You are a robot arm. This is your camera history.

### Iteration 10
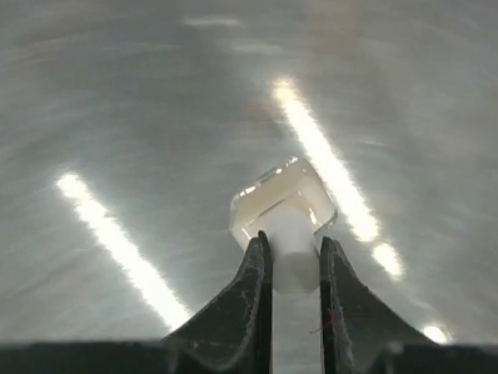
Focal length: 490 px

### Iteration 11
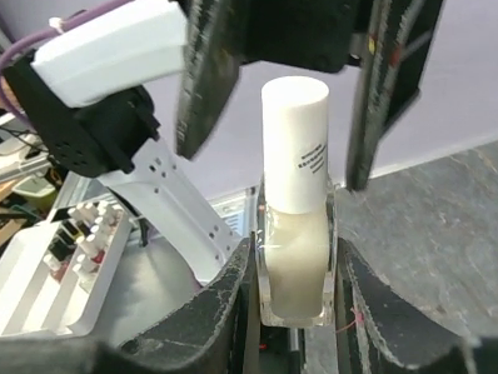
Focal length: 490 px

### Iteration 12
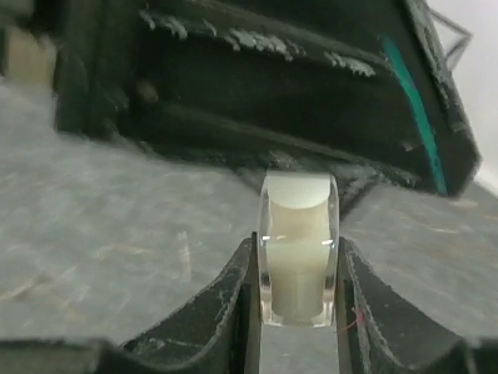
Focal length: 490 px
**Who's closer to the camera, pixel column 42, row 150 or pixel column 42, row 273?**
pixel column 42, row 273

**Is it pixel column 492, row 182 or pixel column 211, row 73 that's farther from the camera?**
pixel column 492, row 182

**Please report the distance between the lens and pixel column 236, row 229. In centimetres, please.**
63.3

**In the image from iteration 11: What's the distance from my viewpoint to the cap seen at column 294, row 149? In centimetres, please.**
11.2

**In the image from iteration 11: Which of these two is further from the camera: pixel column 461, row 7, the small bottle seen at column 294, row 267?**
pixel column 461, row 7

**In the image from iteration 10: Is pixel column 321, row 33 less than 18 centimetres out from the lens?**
No

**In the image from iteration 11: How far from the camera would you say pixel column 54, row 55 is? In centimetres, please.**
41.3

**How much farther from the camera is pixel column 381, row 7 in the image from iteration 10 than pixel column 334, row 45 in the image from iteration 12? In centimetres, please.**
15.1

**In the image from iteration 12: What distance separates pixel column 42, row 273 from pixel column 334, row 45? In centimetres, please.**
55.8

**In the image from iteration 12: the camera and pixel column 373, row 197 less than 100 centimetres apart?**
Yes

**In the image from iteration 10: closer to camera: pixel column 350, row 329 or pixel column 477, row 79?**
pixel column 350, row 329

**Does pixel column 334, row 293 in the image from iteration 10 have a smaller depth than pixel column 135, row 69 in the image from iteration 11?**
Yes

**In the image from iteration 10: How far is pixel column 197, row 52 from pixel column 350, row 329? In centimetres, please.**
18.8

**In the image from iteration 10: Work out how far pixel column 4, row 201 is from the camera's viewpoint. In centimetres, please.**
26.0

